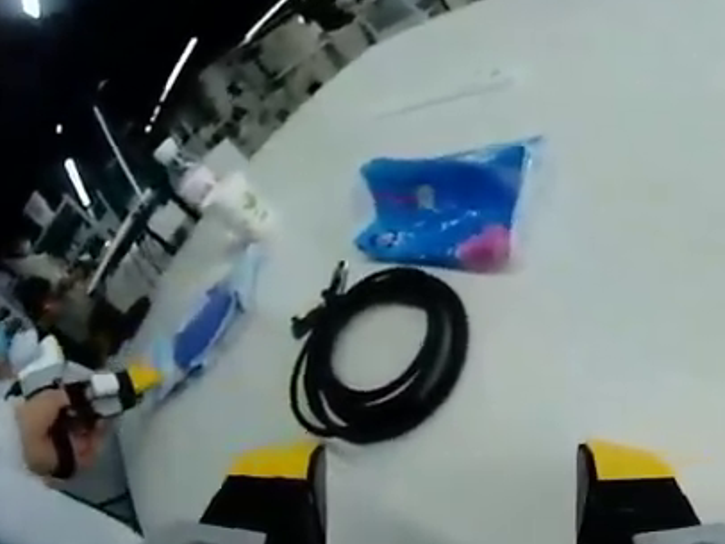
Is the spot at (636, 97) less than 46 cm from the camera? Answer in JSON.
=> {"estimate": true}
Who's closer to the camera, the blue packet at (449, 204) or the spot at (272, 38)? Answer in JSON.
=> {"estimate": "blue packet at (449, 204)"}
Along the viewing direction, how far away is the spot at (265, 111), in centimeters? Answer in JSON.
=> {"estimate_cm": 463.5}
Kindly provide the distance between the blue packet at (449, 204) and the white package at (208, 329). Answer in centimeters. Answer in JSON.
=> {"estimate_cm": 27.9}
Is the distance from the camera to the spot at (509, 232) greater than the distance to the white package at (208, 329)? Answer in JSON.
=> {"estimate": false}
